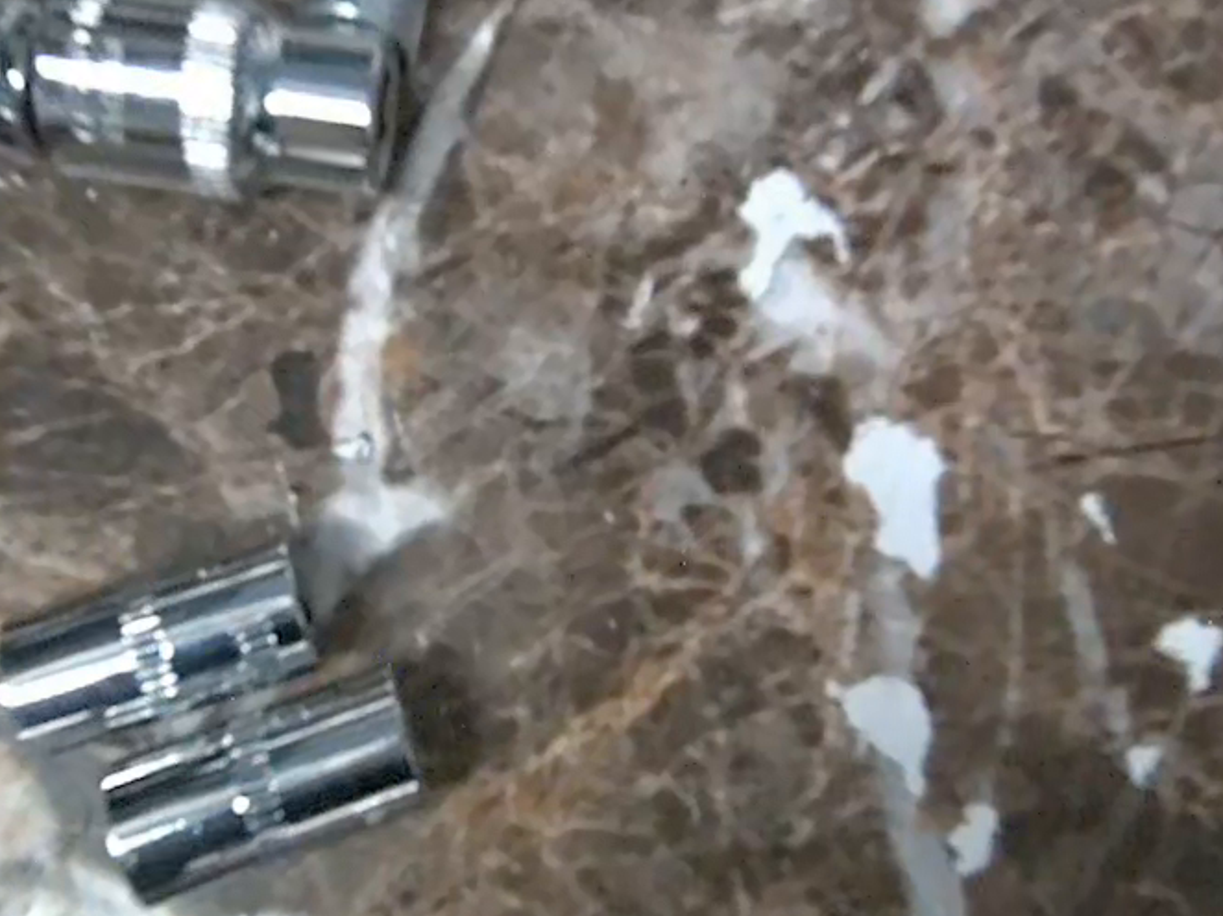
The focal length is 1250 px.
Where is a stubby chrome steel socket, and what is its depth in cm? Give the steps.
Position in the image: (305, 767)
Edges: (106, 840), (407, 733)
Span in pixels = sqrt((407 - 106)^2 + (840 - 733)^2) = 319 px
Actual span: about 2.5 cm
Distance = focal length * actual span / span in pixels = 1250 * 2.5 / 319 = 9.8 cm
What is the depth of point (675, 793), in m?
0.11
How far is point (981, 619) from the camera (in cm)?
10.9
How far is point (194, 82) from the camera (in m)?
0.10
